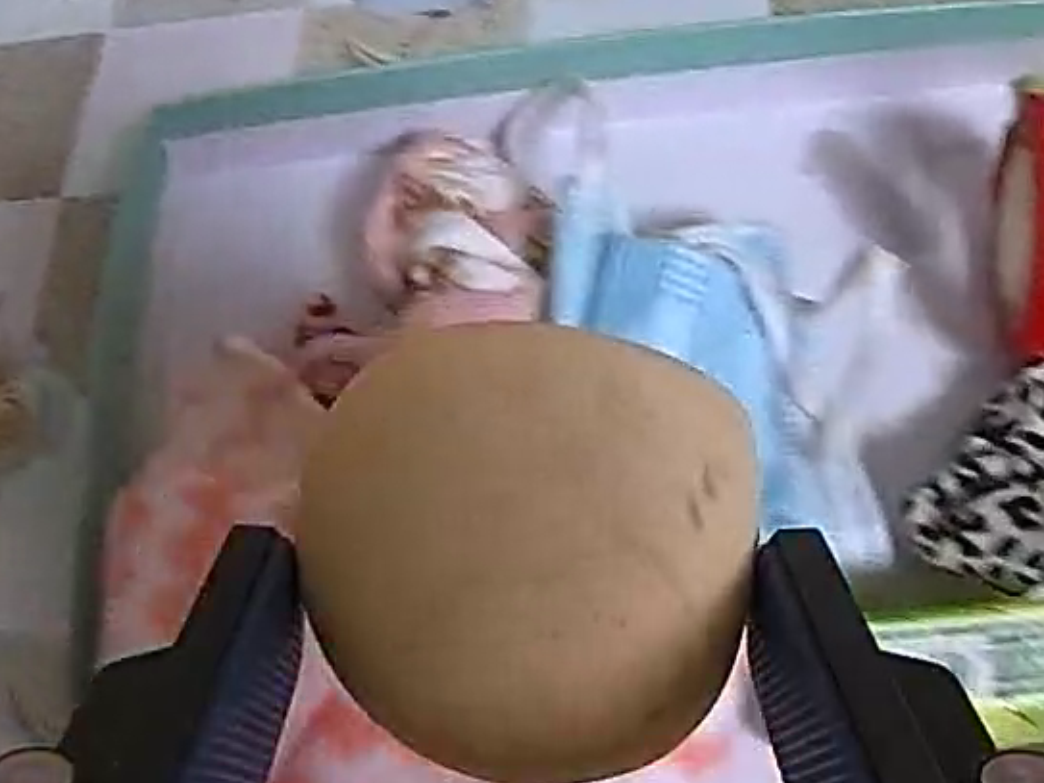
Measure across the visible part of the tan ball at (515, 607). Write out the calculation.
Actual span ≈ 4.7 cm
Edge pixels: (489, 779), (558, 328)
Span in the image = √((558 − 489)² + (779 − 328)²) = 456 px
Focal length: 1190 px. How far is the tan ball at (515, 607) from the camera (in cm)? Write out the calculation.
Distance = focal length × actual span ÷ span in the image = 1190 × 4.7 ÷ 456 = 12.3 cm
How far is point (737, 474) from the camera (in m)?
0.12
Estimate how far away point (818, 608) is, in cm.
9.9
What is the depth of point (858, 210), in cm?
27.6
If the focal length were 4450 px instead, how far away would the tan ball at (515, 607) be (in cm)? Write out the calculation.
Distance = focal length × actual span ÷ span in the image = 4450 × 4.7 ÷ 456 = 45.9 cm
